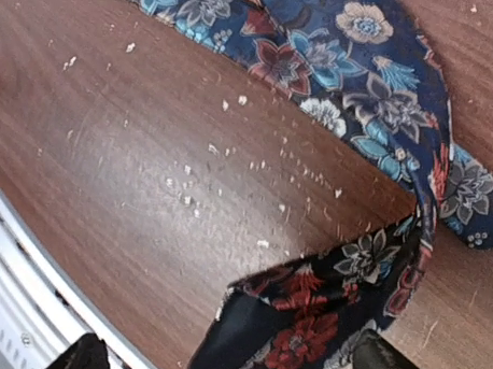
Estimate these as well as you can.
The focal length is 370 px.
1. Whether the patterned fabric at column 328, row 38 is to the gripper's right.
yes
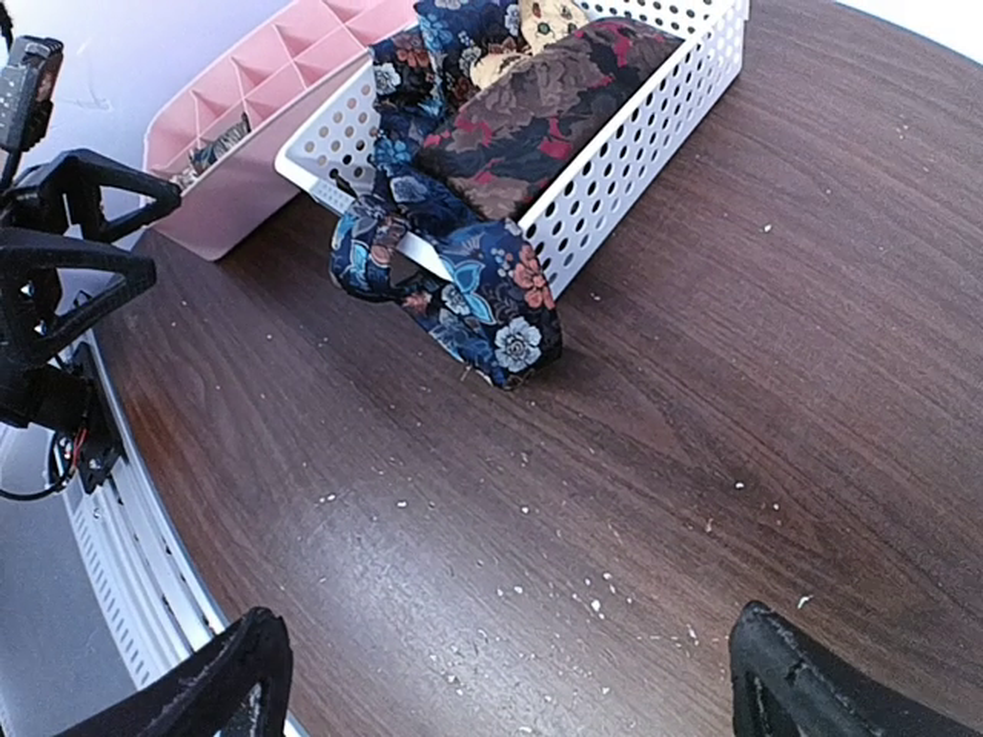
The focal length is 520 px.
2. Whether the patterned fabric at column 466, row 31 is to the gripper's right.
no
